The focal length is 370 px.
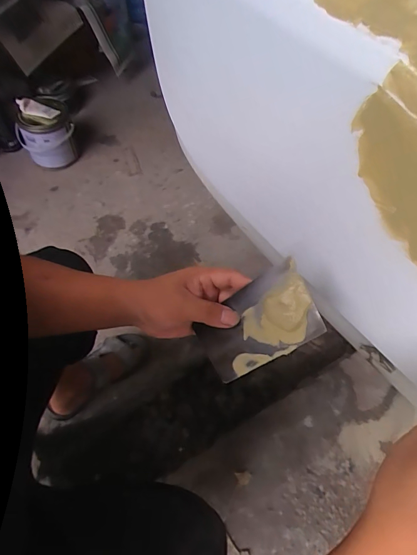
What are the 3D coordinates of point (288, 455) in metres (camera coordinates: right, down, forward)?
(0.171, 0.379, 0.778)

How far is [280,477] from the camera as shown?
75.4 cm

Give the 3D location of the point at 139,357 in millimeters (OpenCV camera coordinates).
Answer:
(-165, 193, 879)

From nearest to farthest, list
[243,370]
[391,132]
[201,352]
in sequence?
[391,132] < [243,370] < [201,352]

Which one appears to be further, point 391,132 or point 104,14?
point 104,14

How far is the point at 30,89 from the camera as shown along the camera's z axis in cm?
110.0

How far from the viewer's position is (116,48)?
119.9 centimetres

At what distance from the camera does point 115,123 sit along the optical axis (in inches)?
51.04

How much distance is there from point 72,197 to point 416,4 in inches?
41.92

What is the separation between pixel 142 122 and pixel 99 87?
9.02 inches

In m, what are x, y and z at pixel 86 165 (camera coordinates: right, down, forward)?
(-0.403, -0.370, 1.206)

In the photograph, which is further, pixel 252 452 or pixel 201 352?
pixel 201 352

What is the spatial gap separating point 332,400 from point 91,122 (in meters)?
1.176

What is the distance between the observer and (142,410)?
100.1 cm

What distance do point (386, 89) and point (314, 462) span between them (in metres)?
0.755

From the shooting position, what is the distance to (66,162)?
1163 millimetres

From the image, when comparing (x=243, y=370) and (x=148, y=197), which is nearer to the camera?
(x=243, y=370)

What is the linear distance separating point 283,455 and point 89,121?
1.210 metres

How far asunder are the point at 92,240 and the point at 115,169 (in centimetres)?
27.8

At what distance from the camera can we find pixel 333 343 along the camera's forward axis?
1.070 metres

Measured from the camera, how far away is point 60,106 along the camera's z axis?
106.8cm

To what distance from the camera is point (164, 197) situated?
3.758ft

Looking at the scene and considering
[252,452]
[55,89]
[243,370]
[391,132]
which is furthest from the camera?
[55,89]
